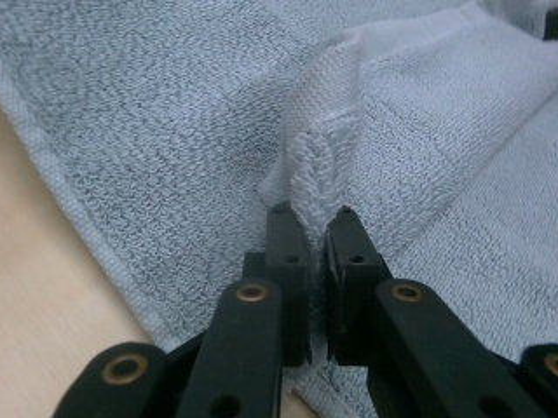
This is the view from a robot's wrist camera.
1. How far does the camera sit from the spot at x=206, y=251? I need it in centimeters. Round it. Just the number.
11
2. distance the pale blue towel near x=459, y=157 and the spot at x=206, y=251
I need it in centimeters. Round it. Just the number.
13
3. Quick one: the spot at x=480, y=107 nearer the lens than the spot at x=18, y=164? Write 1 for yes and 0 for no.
0
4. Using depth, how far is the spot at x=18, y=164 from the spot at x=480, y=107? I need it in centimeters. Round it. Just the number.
21
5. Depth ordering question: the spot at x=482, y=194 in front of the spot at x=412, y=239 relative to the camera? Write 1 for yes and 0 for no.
0
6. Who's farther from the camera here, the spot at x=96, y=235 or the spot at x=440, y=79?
spot at x=440, y=79
